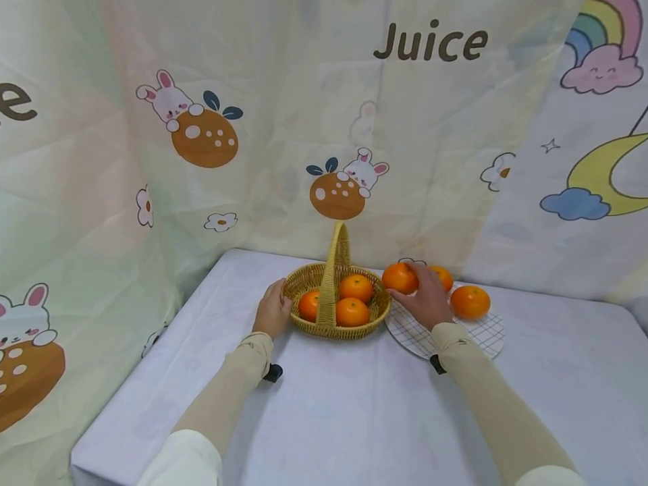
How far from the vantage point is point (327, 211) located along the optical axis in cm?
76.6

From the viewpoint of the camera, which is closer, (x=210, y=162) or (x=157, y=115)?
(x=157, y=115)

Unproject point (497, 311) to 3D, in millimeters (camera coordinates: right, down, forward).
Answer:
(393, 172, 738)

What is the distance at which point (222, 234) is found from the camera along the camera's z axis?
865 mm

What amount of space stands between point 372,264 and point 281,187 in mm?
327

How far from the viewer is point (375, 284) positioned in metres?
0.757

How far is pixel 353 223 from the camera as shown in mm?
770

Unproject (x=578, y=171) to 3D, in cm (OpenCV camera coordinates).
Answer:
(47.6, -14.8, 61.6)

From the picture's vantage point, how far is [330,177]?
70.3cm

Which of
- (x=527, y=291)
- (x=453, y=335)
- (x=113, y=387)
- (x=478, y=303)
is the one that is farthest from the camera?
(x=527, y=291)

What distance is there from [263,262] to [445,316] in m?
0.485

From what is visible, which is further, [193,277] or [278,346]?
[193,277]

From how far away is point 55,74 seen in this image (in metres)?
0.353

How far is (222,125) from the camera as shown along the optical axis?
2.021ft

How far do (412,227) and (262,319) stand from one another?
40.6 centimetres

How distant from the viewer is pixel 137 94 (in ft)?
1.793

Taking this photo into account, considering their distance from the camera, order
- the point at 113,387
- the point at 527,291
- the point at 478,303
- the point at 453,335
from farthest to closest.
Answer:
1. the point at 527,291
2. the point at 478,303
3. the point at 113,387
4. the point at 453,335

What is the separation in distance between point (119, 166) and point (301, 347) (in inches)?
19.88

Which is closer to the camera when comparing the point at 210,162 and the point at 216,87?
the point at 216,87

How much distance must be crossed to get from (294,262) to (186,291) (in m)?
0.300

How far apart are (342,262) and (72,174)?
54.4 cm

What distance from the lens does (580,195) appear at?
0.623 meters

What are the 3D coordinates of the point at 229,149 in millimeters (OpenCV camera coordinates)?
(-198, -219, 651)
